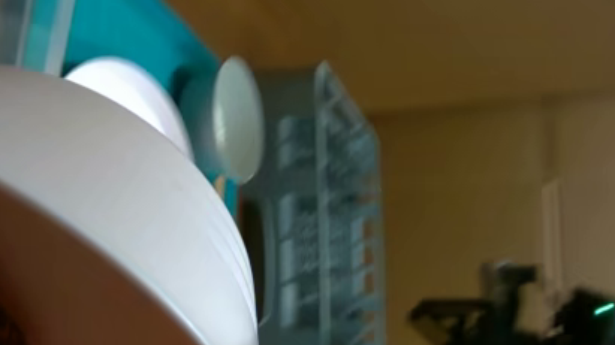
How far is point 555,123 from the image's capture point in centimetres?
105.9

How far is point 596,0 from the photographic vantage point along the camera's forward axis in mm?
717

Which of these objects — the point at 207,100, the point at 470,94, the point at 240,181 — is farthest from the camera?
the point at 470,94

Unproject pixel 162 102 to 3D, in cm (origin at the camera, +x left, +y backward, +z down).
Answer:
(11.3, -37.0, -5.4)

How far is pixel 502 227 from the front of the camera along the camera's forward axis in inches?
41.87

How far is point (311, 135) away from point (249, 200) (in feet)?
0.361

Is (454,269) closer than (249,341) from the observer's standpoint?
No

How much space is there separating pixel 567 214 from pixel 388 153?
0.381 meters

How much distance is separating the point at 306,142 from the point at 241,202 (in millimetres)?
105

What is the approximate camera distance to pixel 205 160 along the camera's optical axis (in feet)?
1.427

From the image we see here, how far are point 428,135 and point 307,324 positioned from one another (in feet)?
2.212

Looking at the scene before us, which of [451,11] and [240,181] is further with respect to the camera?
[451,11]

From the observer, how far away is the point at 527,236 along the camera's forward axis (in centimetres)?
105.0

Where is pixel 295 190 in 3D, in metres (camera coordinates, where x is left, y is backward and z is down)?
(0.016, -0.580, 0.022)

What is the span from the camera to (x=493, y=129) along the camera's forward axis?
1086 mm

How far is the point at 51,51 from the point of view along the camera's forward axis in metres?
0.263

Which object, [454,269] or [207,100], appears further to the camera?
[454,269]

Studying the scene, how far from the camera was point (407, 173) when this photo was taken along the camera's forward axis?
3.681 ft

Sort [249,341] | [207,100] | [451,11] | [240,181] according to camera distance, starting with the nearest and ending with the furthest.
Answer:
[249,341] < [207,100] < [240,181] < [451,11]

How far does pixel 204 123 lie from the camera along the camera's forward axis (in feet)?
1.390

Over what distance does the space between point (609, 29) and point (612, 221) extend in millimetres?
415

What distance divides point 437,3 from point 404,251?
57.1cm

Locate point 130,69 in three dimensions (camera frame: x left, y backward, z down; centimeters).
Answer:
(12.7, -34.0, -7.4)
